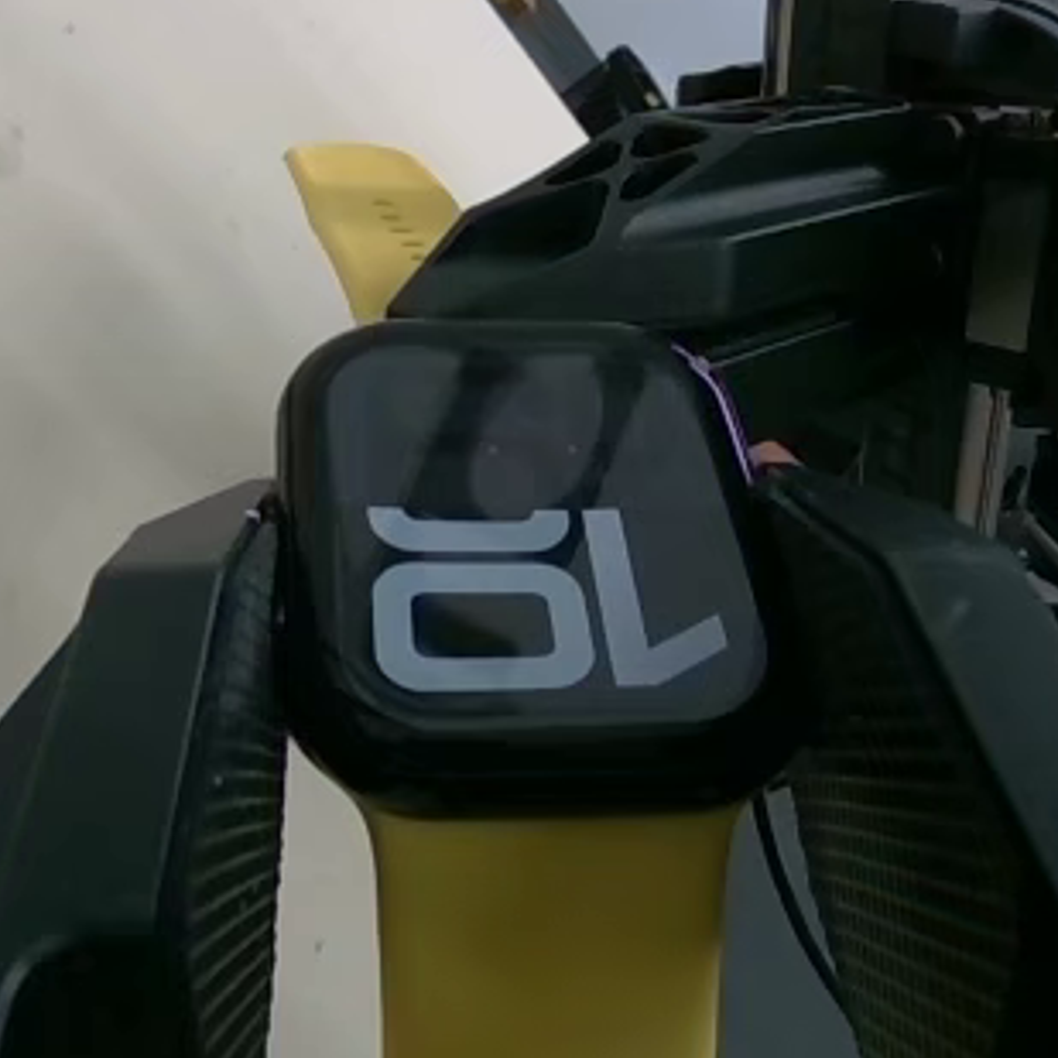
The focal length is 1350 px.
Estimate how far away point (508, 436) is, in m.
0.097
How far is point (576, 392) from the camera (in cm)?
10.0
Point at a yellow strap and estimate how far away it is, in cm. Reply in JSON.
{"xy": [549, 950], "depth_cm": 8.7}
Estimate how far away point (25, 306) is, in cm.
22.7
